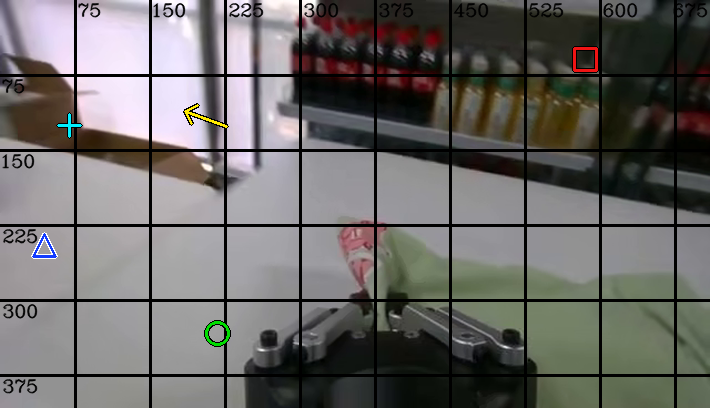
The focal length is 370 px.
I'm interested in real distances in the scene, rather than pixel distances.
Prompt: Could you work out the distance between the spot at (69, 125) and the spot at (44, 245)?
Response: Roughly 2193 millimeters.

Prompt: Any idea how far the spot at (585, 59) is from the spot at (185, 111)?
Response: Roughly 1814 millimeters.

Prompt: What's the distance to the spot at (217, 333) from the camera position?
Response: Roughly 250 millimeters.

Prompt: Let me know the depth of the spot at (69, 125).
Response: Roughly 1995 millimeters.

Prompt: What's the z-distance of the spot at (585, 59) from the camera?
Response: Roughly 1146 millimeters.

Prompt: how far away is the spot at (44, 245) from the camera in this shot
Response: Roughly 308 millimeters.

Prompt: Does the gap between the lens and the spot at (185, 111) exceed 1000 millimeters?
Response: Yes.

